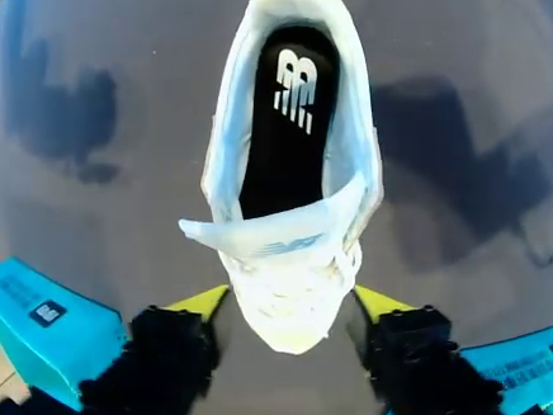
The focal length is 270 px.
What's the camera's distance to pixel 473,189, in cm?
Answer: Close to 21.0 cm.
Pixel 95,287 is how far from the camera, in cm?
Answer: Somewhere near 31.7 cm.
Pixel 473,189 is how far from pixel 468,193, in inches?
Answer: That's roughly 0.3 in.
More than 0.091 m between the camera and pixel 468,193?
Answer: Yes.
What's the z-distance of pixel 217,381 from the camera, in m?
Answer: It's roughly 0.323 m from the lens.
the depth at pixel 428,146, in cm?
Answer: Looks like 20.8 cm.
